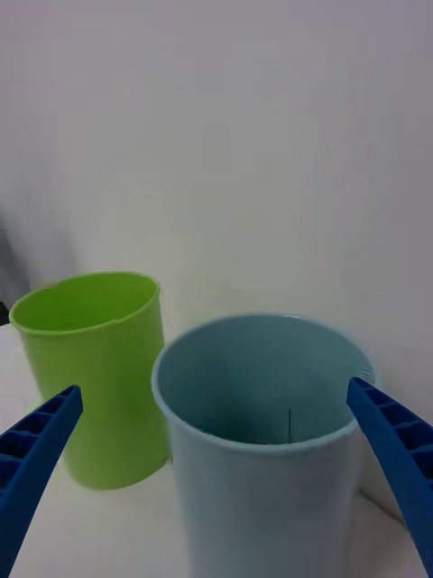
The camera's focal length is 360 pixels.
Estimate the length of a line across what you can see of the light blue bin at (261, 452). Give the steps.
Real size ~ 12.6 cm
Edge pixels: (171, 446), (362, 446)
Size in the image = 362 - 171 = 191 px
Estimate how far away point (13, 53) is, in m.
0.897
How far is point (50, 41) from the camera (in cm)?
71.2
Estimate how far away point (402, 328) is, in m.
0.315
